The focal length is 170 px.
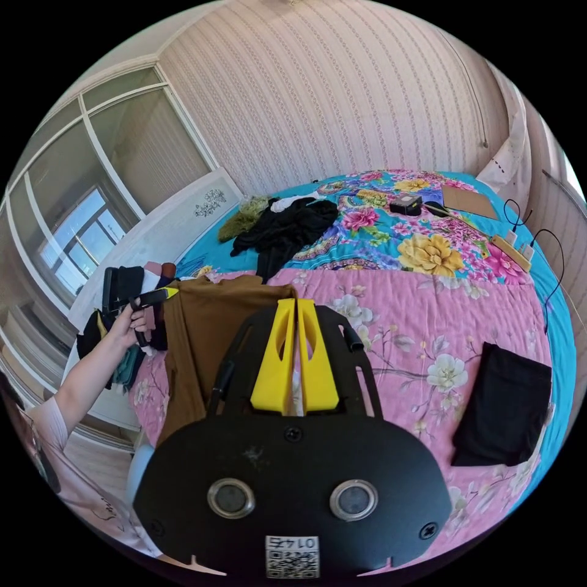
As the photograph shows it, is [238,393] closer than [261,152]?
Yes

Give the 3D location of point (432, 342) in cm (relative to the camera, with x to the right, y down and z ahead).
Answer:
(28.9, 8.9, 28.1)

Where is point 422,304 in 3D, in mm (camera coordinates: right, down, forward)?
(305, 13, 338)

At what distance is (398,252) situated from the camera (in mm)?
466

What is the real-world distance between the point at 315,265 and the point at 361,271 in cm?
16.2

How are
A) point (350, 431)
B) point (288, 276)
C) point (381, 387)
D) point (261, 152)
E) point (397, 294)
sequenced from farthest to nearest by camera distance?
point (261, 152) > point (288, 276) > point (397, 294) > point (381, 387) > point (350, 431)

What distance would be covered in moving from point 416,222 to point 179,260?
150.9 cm

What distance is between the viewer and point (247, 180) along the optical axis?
142.5cm

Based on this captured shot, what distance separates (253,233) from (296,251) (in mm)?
350

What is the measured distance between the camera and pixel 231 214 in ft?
4.483

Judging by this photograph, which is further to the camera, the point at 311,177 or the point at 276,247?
the point at 311,177

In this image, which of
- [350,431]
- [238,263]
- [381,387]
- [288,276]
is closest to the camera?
[350,431]

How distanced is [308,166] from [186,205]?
41.64 inches

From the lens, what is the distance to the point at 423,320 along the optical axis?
0.317 metres

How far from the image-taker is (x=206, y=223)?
130.6 centimetres

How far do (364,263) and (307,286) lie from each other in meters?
0.189

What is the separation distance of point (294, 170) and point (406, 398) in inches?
63.80

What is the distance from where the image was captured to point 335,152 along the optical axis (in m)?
0.981

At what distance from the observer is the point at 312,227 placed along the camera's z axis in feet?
2.096

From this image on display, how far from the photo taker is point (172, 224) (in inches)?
42.46

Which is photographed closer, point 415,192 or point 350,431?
point 350,431

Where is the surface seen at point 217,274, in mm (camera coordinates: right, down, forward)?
(-382, -125, 800)

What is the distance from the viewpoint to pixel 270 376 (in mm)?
68
